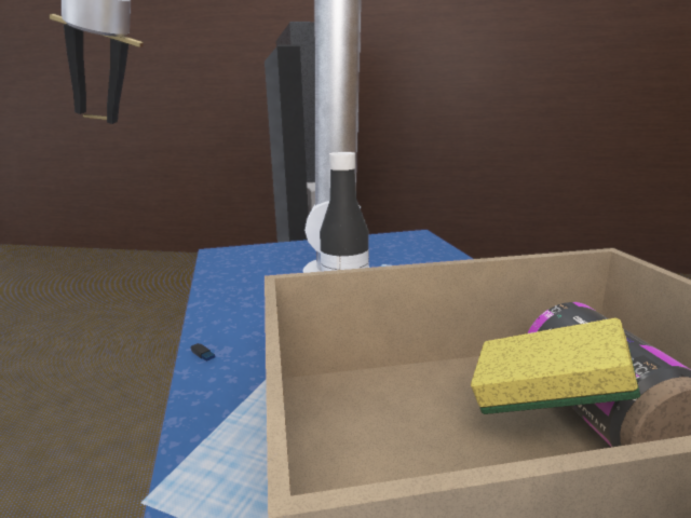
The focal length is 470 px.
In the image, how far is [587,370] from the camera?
1.084ft

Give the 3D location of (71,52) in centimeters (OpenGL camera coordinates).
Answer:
(-38.1, 28.8, -64.8)

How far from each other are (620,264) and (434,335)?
22.0 centimetres

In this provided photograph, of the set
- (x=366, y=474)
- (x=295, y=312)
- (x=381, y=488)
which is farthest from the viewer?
(x=295, y=312)

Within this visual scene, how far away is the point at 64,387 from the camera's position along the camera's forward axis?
2031mm

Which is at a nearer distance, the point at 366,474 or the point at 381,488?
the point at 381,488

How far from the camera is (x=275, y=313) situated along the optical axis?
1.289 feet

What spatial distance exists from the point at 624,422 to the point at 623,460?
149 millimetres

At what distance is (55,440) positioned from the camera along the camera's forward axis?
1.709 meters

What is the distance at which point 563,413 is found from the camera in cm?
44.1

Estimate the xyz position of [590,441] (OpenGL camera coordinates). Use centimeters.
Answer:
(21.3, -15.9, -40.5)

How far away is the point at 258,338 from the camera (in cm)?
60.4

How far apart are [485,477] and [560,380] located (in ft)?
0.507

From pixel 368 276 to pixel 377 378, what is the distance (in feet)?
0.369

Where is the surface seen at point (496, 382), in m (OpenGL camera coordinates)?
(0.117, -0.096, -0.363)

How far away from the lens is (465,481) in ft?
0.707

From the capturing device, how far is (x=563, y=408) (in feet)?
1.473

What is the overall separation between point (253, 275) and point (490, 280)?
449 millimetres

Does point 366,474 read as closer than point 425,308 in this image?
Yes

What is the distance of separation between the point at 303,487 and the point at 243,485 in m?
0.049

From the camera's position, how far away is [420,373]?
511 mm

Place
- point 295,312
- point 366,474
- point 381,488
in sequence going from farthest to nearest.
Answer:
point 295,312 → point 366,474 → point 381,488

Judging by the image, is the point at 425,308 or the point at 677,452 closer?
the point at 677,452
